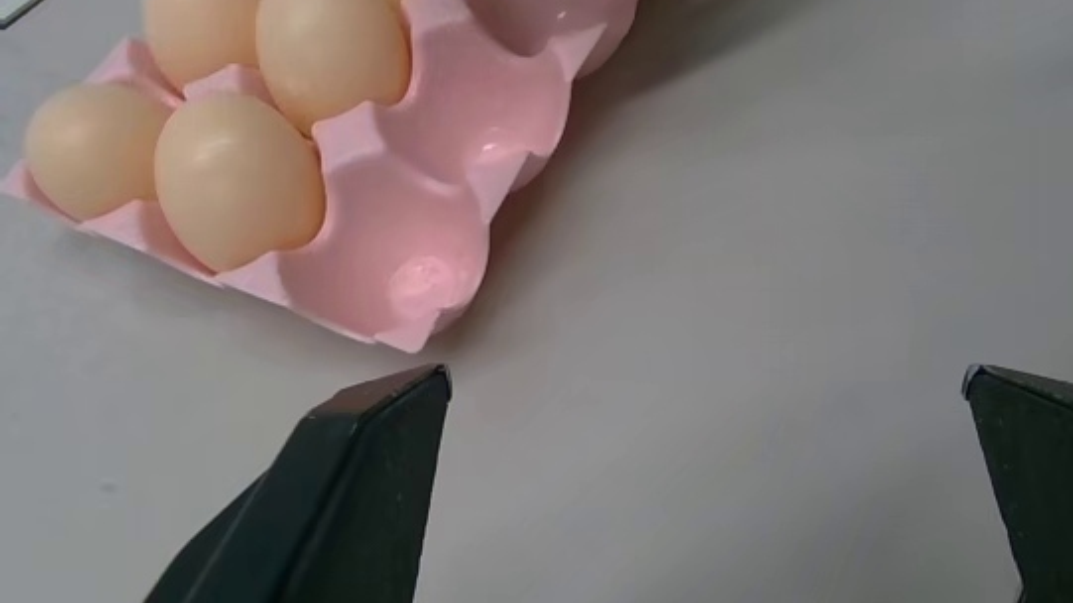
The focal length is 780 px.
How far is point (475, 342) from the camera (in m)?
0.20
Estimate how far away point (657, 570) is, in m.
0.16
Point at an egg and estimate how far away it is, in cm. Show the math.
Position in the image: (235, 171)
Opposite edges: (210, 97), (264, 252)
Span in pixels = sqrt((264 - 210)**2 + (252 - 97)**2) = 164 px
True span ~ 3.9 cm
Depth = focal length * true span / span in pixels = 780 * 3.9 / 164 = 18.5 cm
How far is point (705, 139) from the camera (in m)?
0.22
